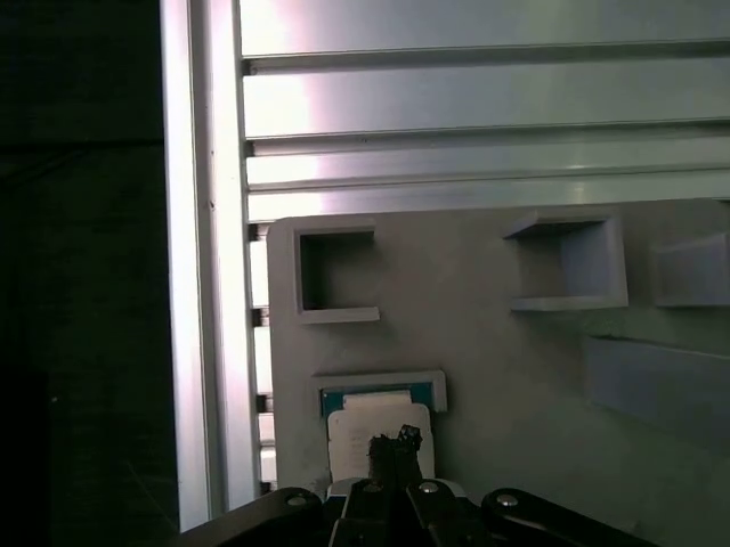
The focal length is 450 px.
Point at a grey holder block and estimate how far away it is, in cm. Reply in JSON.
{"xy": [568, 250], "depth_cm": 20.0}
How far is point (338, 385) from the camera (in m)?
0.191
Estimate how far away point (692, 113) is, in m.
0.219
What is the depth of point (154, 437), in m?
1.023
